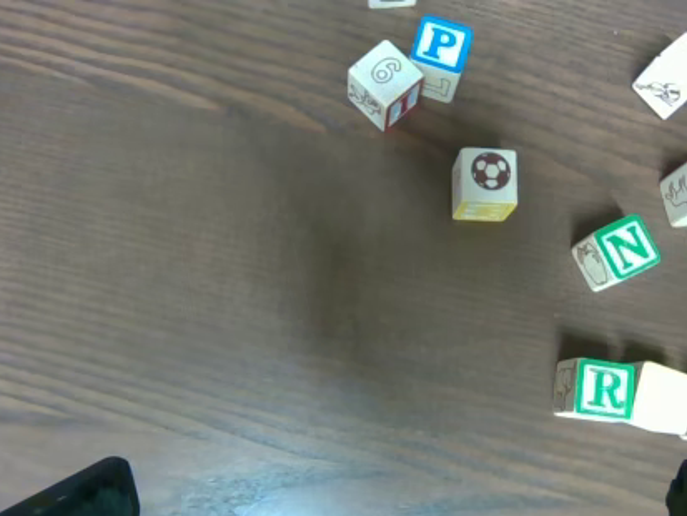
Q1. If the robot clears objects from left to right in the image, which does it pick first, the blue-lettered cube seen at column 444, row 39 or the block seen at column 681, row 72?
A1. The blue-lettered cube.

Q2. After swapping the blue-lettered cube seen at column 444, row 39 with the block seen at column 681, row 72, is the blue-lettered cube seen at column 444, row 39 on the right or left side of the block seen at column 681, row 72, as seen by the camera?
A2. Right.

